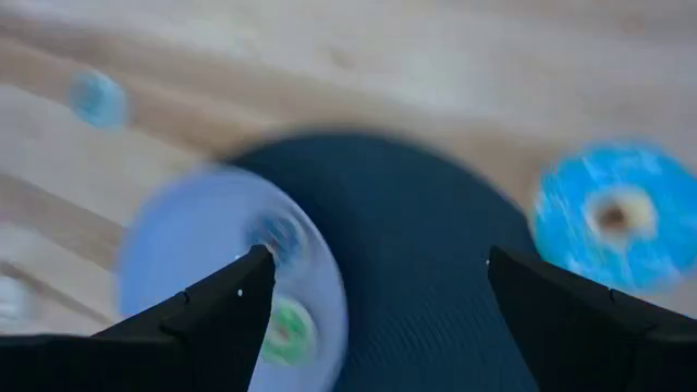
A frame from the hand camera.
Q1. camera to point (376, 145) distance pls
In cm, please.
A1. 24.6 centimeters

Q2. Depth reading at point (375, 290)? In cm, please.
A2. 24.9 centimeters

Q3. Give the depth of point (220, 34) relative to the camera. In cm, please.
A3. 28.6 centimeters

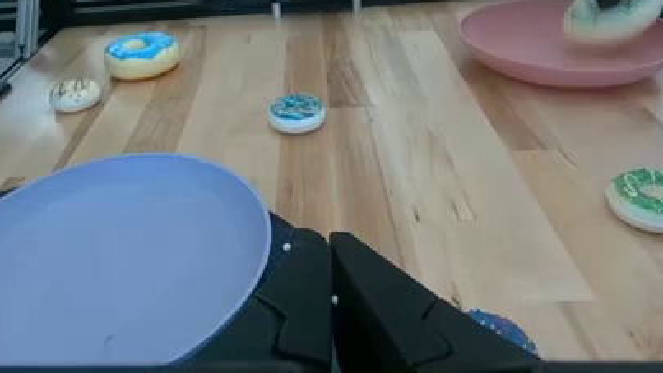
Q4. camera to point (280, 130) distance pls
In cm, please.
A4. 44.8 centimeters

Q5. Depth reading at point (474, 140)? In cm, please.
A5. 43.4 centimeters

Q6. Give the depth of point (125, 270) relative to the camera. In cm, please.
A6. 30.8 centimeters

